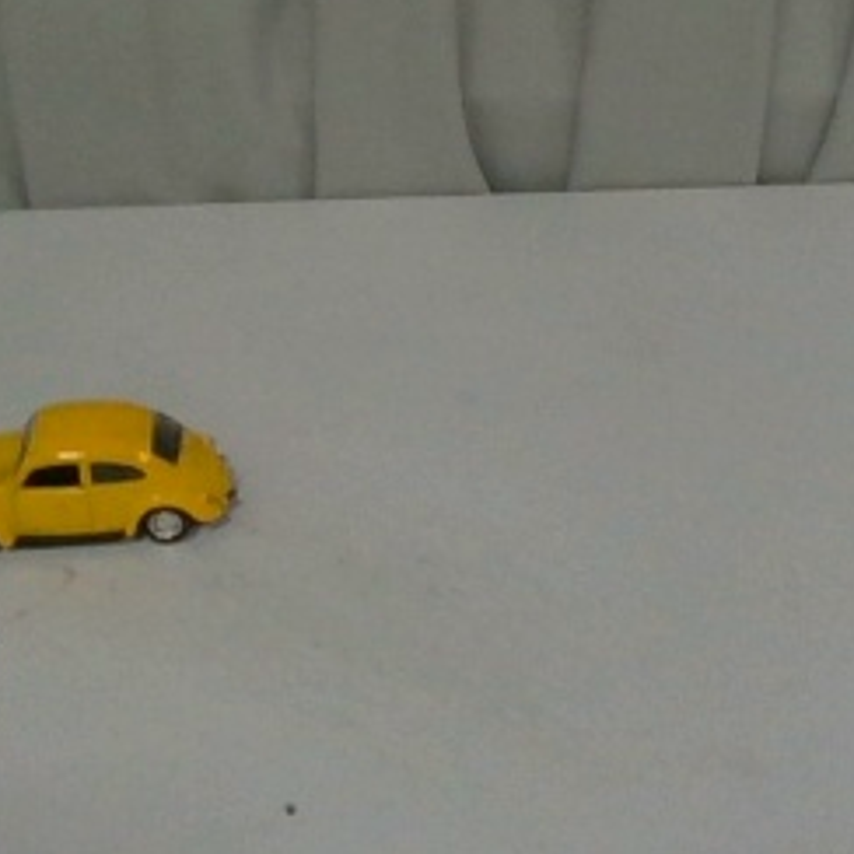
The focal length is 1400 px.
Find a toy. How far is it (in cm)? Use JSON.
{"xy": [96, 467], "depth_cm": 46.1}
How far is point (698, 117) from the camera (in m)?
0.654
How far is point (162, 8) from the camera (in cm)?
61.8
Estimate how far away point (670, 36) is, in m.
0.632
